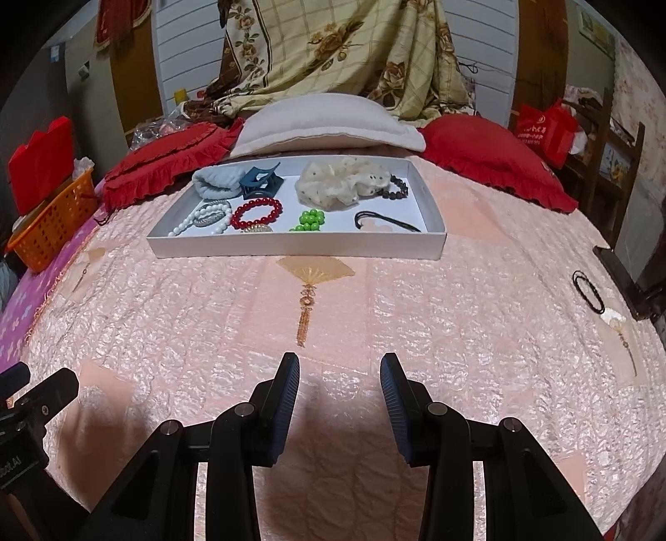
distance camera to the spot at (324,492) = 5 in.
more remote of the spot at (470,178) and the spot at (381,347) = The spot at (470,178).
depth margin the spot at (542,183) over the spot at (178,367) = 7 in.
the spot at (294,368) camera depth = 4 in.
